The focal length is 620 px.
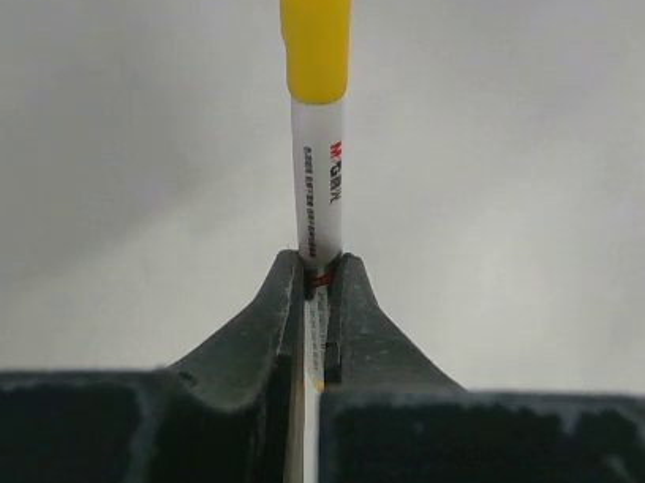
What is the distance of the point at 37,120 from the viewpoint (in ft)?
0.735

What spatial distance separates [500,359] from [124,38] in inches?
9.60

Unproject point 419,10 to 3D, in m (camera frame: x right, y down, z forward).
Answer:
(0.051, -0.122, 0.317)

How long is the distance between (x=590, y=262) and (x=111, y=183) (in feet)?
0.939

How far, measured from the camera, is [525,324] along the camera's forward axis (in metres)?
0.346

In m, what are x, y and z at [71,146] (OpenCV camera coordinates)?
(-0.092, -0.035, 0.230)

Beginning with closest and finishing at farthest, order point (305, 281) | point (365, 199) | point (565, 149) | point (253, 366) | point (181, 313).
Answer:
point (253, 366)
point (305, 281)
point (181, 313)
point (365, 199)
point (565, 149)

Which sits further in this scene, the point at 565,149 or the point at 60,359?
the point at 565,149

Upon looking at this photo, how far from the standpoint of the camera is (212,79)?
0.847ft

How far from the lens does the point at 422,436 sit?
0.033 metres

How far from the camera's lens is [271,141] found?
0.888 feet

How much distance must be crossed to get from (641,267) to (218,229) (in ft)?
0.971

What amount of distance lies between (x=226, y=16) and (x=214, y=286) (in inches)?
4.54

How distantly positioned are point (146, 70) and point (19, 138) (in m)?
0.054

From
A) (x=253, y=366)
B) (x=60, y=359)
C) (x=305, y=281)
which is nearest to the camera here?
(x=253, y=366)

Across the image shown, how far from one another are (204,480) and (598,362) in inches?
14.85

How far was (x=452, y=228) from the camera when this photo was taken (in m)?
0.322

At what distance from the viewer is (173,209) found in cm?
24.8

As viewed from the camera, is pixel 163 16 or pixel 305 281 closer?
pixel 305 281

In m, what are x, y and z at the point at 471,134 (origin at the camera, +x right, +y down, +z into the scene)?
(0.082, -0.058, 0.332)

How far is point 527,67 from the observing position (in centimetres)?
35.7

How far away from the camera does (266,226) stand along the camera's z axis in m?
0.268

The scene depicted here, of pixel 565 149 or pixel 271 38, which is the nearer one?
pixel 271 38
